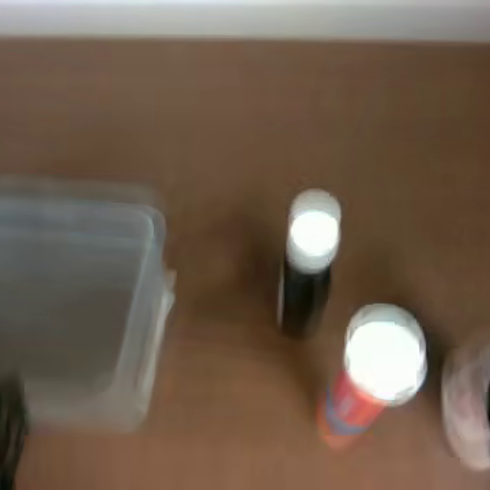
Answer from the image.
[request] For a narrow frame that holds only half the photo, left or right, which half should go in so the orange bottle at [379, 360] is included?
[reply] right
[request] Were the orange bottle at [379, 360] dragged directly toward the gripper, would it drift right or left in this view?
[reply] left
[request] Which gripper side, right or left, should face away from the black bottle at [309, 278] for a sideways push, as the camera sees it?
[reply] left
